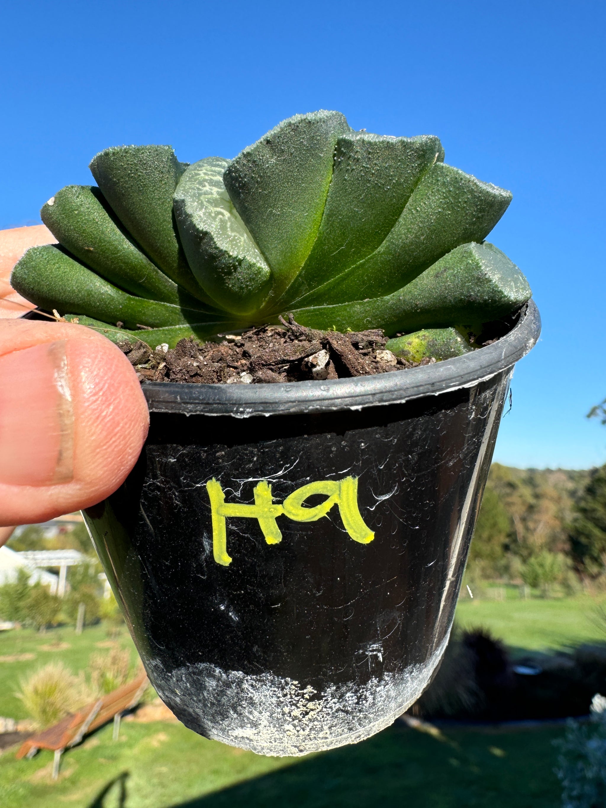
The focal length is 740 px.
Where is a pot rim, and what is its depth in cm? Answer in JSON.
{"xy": [351, 387], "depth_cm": 8.8}
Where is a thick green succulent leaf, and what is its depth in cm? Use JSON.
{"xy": [435, 296], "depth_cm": 10.3}
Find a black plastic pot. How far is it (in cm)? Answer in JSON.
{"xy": [327, 563], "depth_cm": 9.6}
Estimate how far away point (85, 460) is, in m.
0.088
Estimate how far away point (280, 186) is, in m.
0.097
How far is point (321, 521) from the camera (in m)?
0.094
